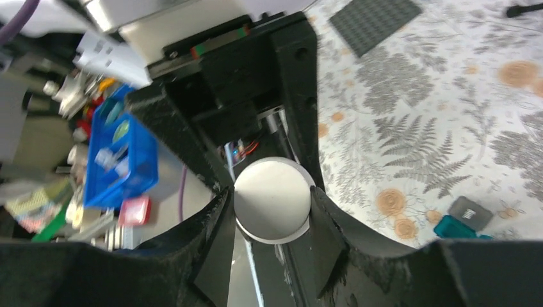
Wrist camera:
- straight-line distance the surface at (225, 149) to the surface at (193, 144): 463 mm
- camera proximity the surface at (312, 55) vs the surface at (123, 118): the surface at (312, 55)
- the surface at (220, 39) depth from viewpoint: 138 mm
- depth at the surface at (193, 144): 158 mm
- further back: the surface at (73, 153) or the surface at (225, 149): the surface at (73, 153)
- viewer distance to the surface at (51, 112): 1694 mm
